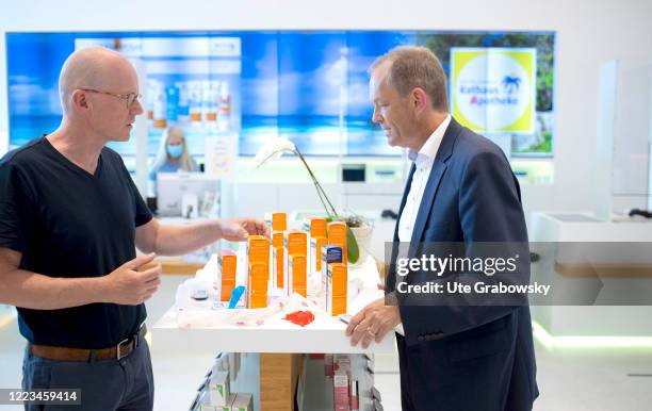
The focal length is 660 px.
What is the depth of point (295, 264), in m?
2.27
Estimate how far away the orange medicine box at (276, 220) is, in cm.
276.8
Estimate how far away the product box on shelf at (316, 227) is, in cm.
258.2
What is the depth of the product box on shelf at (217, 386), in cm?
225.4
